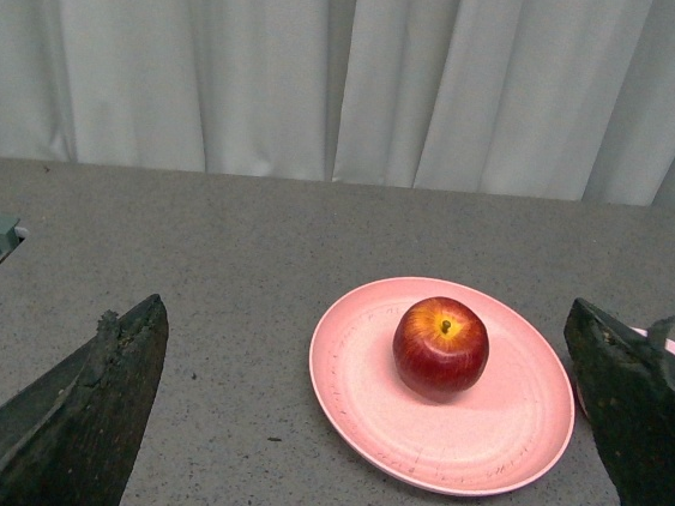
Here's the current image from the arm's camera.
the plate at (488, 443) range from camera: 38 centimetres
the apple - width: 8 centimetres
range the plate at (488, 443) to the apple at (440, 337): 9 centimetres
